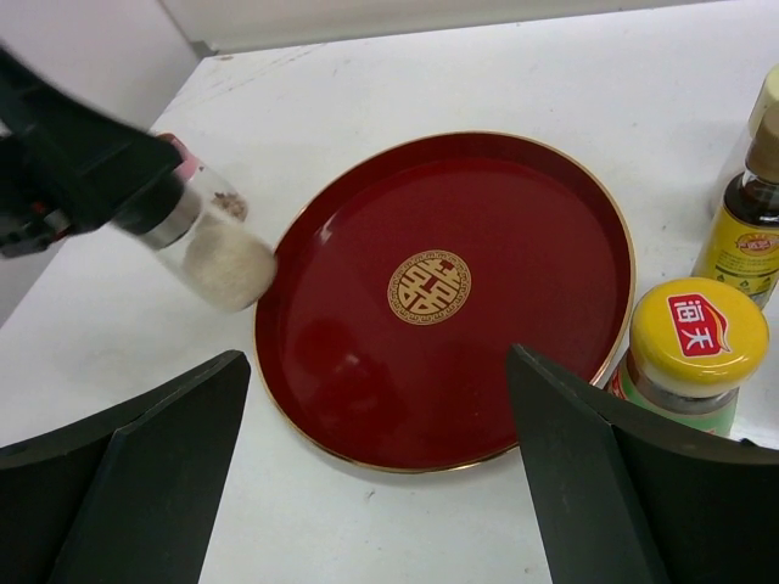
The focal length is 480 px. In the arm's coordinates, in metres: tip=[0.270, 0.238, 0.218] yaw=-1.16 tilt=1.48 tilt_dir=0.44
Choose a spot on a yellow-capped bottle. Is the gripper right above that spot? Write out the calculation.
Yellow-capped bottle: at (699, 335)
Spot straight below the gripper: (493, 490)
Error right in the image ≈ 0.090 m
Error up in the image ≈ -0.006 m, ignoring height (the point only appears above the landing spot because of the viewpoint)
Image right, in the arm's axes = (cos(yaw), sin(yaw)) = (cos(-1.16), sin(-1.16)) = (0.399, -0.917)
Image up, in the arm's axes = (-sin(yaw), cos(yaw)) = (0.917, 0.399)
Move = error right * image right + error up * image up = 0.090 * (0.399, -0.917) + (-0.006) * (0.917, 0.399) = (0.030, -0.085) m
Target = tip + move = (0.270, 0.238) + (0.030, -0.085) = (0.300, 0.153) m
Length of the move = sqrt(0.030^2 + (-0.085)^2) = 0.090 m
Lined up (within 0.02 m)? 0.090 >= 0.02, so no
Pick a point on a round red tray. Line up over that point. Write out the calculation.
Round red tray: at (460, 246)
Spot straight below the gripper: (493, 490)
Error right in the image ≈ -0.001 m
Error up in the image ≈ 0.193 m
Image right, in the arm's axes = (cos(yaw), sin(yaw)) = (cos(-1.16), sin(-1.16)) = (0.399, -0.917)
Image up, in the arm's axes = (-sin(yaw), cos(yaw)) = (0.917, 0.399)
Move = error right * image right + error up * image up = -0.001 * (0.399, -0.917) + 0.193 * (0.917, 0.399) = (0.177, 0.078) m
Target = tip + move = (0.270, 0.238) + (0.177, 0.078) = (0.447, 0.316) m
Length of the move = sqrt(0.177^2 + 0.078^2) = 0.193 m
Lined up before the move (within 0.02 m)? 0.193 >= 0.02, so no
